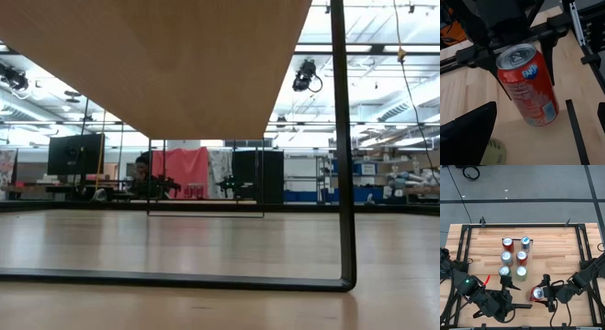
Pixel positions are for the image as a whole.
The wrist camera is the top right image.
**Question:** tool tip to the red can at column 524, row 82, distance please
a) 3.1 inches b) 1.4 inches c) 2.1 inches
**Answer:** a) 3.1 inches

